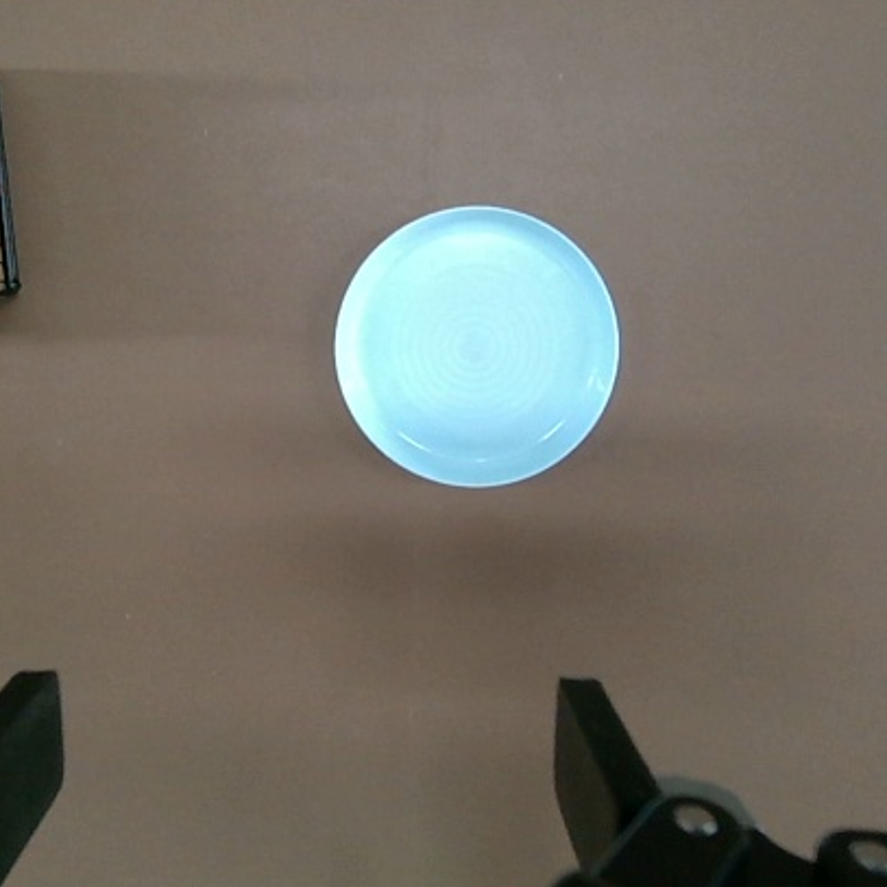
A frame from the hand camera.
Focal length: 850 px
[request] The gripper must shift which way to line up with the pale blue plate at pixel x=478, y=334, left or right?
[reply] right
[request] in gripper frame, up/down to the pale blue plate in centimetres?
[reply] up: 5.0 centimetres
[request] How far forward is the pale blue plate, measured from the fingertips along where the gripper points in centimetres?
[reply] roughly 41.3 centimetres
